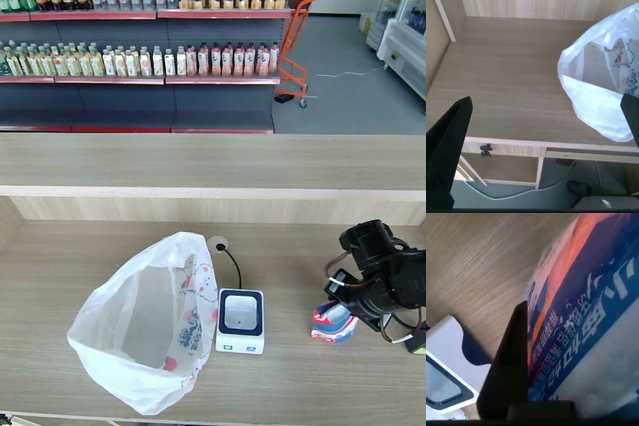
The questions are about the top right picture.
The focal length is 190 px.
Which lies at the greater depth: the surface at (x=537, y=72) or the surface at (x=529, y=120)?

The farther one is the surface at (x=537, y=72).

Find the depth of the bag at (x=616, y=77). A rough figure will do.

55 cm, roughly.

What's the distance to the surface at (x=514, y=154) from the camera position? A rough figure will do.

It's about 57 cm away.

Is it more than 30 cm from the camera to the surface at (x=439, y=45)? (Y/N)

Y

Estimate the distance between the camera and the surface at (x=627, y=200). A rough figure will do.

104 cm from the camera.

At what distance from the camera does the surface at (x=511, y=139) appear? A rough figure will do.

The depth is 44 cm.

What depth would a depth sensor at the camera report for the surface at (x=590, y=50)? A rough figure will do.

The depth is 58 cm.

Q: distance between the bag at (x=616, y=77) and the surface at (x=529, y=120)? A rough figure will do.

~28 cm

